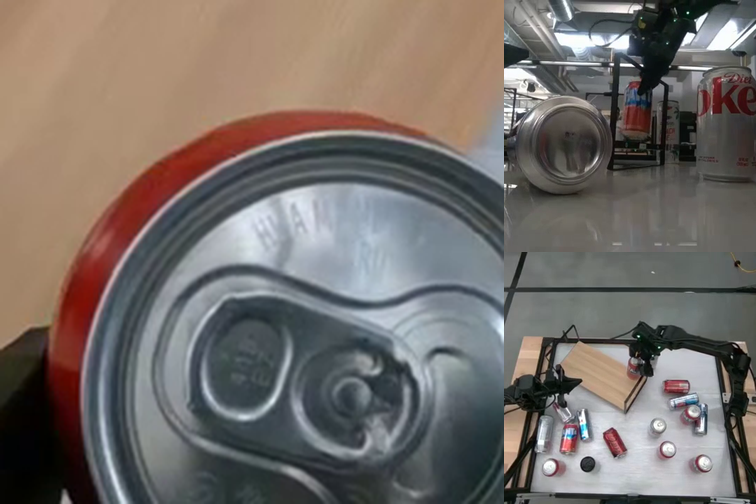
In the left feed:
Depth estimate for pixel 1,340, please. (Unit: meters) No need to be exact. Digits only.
0.22
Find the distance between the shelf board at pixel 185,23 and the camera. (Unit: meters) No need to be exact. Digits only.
0.23
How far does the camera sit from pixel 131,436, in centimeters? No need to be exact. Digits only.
9
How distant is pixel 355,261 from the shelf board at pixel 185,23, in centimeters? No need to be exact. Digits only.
16
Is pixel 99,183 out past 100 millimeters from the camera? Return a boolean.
True
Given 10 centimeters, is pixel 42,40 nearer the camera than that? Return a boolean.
False
